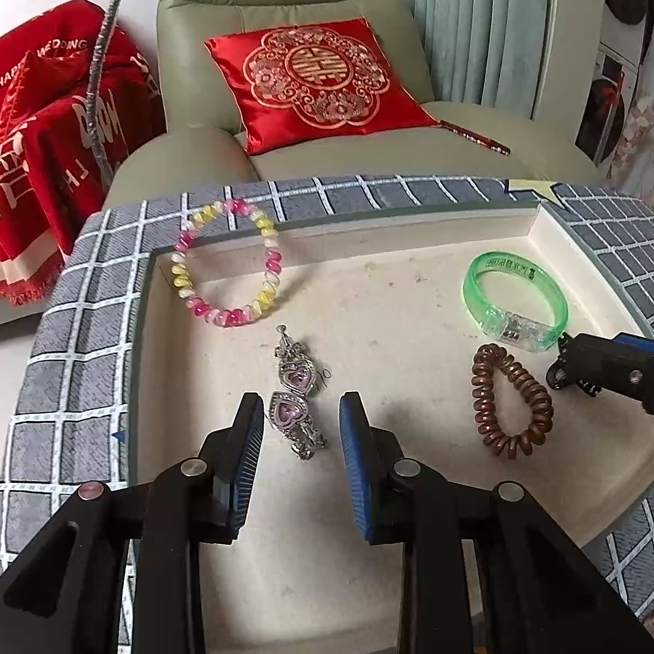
breadth of the silver heart pendant located at (x=296, y=374): 1.8cm
sensor-to-red cushion located at (x=315, y=80) distance: 58.2cm
depth at the silver heart pendant located at (x=296, y=374): 16.2cm
